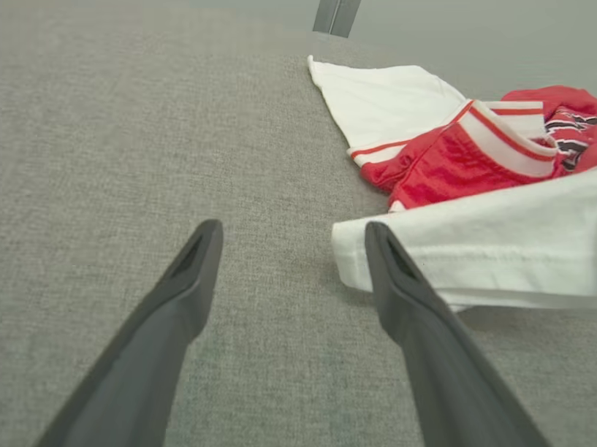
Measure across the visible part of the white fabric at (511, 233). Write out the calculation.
Real size ~ 4.9 cm
Edge pixels: (511, 188), (511, 306)
Size in pixels = 306 - 188 = 118 px
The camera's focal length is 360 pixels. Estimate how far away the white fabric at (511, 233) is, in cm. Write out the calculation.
Depth = focal length * real size / size in pixels = 360 * 4.9 / 118 = 14.9 cm
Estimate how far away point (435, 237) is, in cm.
15.0
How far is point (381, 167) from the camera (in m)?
0.206
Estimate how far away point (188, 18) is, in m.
0.326
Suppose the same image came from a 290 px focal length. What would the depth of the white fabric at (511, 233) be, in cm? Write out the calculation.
Depth = focal length * real size / size in pixels = 290 * 4.9 / 118 = 12.0 cm
